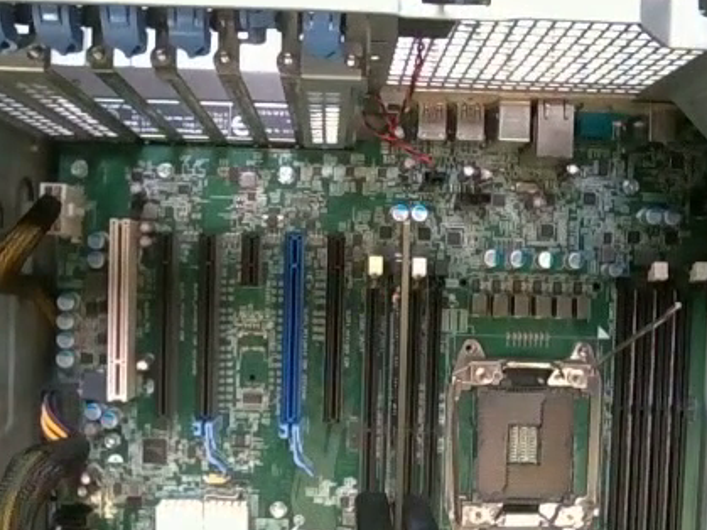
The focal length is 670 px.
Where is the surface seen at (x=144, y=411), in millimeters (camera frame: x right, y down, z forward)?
(-103, 72, 321)

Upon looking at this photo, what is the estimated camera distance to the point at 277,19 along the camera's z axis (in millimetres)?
213

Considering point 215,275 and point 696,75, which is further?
point 215,275

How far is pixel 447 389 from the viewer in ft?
1.069

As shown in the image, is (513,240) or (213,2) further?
(513,240)

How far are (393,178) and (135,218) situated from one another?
0.418 feet

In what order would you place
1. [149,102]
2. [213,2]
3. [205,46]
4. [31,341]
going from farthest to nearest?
[31,341]
[149,102]
[205,46]
[213,2]

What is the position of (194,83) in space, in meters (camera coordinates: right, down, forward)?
(-0.055, -0.062, 0.232)

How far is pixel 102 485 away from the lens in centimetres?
31.9

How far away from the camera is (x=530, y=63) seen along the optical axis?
0.847 feet

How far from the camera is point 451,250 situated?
1.082ft

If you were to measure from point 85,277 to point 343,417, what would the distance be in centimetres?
14.3

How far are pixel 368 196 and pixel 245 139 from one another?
6.5 cm

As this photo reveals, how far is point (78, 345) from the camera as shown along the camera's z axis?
319 mm

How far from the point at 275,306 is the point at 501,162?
13.2 centimetres

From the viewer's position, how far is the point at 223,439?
0.323 meters

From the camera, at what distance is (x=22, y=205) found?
304 millimetres

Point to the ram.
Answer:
(404, 355)

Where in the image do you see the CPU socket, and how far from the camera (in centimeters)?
(525, 444), 32.6 centimeters
